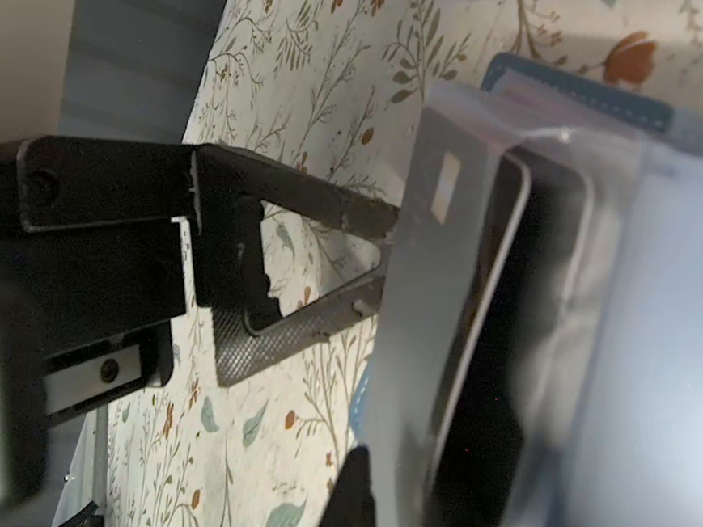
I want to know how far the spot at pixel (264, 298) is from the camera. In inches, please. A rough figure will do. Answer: 7
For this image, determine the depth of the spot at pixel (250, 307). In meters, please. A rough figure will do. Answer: 0.16
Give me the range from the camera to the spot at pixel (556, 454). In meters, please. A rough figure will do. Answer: 0.09
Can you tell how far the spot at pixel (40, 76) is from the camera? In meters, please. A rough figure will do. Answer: 0.14
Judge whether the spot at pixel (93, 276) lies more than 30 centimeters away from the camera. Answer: no
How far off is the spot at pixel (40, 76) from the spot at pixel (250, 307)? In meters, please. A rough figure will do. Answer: 0.08
